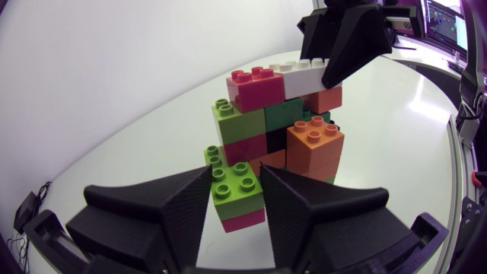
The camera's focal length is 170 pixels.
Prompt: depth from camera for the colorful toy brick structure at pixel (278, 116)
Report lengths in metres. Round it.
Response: About 0.11 m

